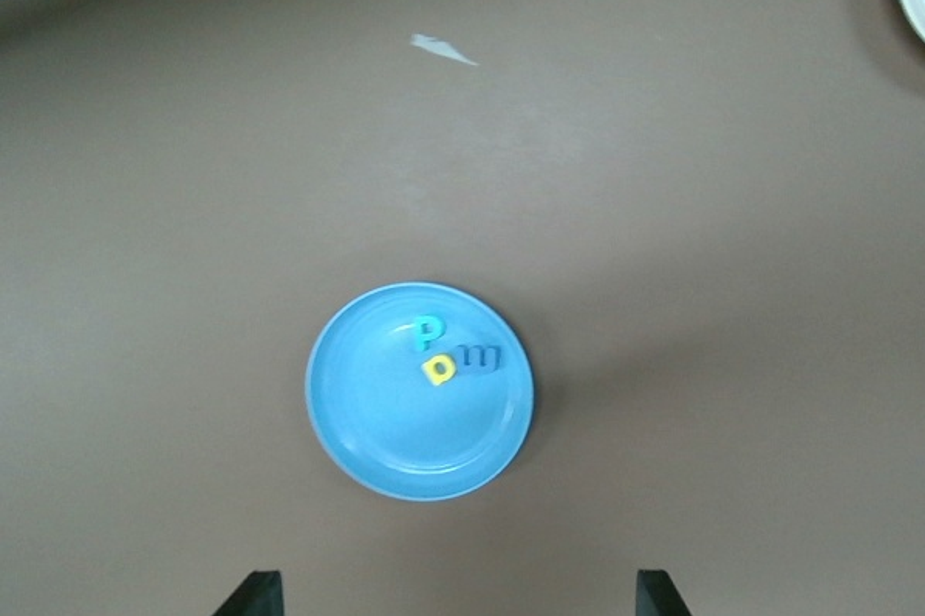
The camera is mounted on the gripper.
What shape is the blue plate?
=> The blue plate is round.
How far left or right should I steer the arm to line up with the blue plate at (389, 435) in inches? Positive means right.
=> -3.6
How much farther forward along the gripper's pointing direction is the blue plate at (389, 435) than the fingertips in inches?
=> 14.9
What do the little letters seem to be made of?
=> Plastic or foam
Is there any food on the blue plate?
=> No, there is no food on the blue plate.
